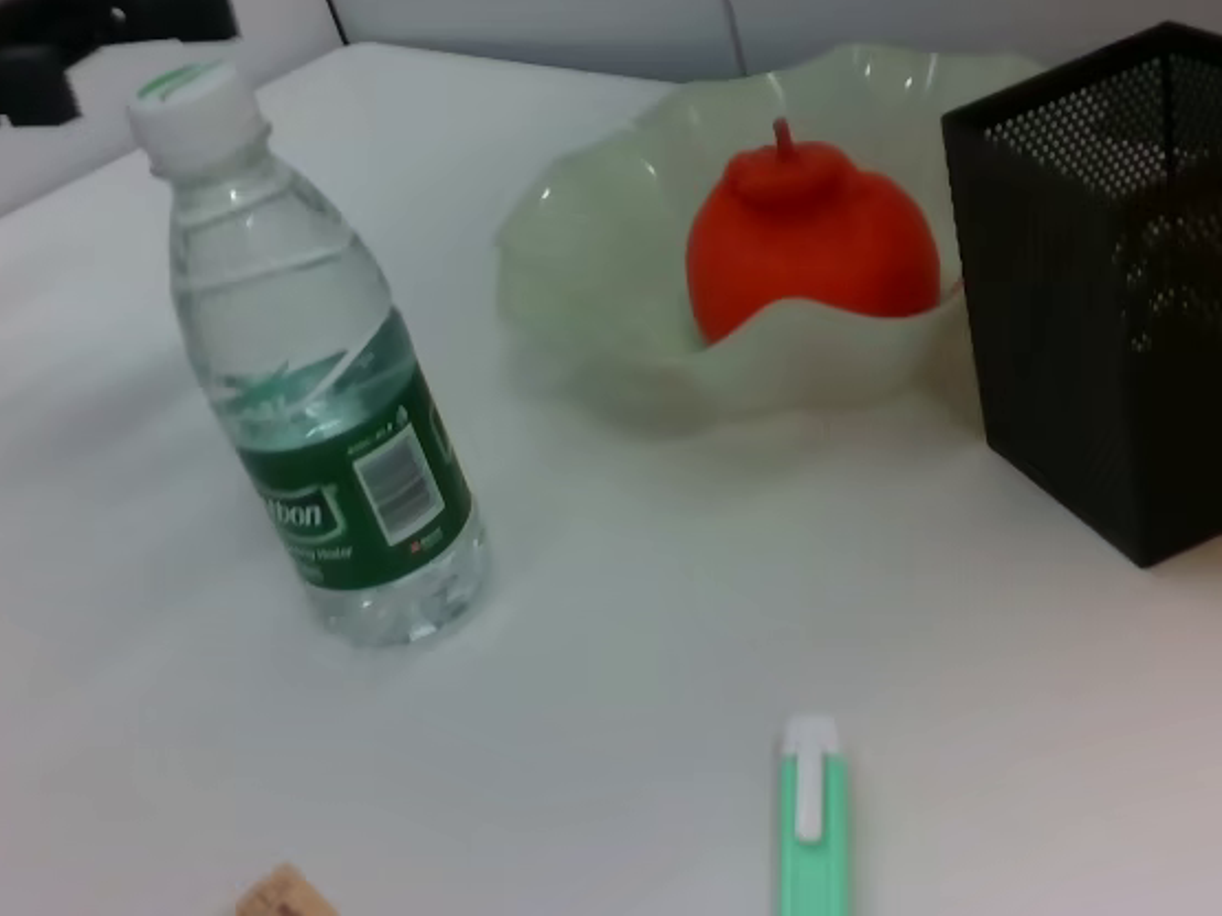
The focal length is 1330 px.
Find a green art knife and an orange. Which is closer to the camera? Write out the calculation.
Green art knife: at (809, 829), depth ≈ 30.0 cm
Orange: at (815, 245), depth ≈ 43.2 cm
Depths: 30.0 < 43.2
Answer: green art knife
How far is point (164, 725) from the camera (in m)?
0.410
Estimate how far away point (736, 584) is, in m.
0.384
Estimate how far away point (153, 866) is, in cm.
36.3
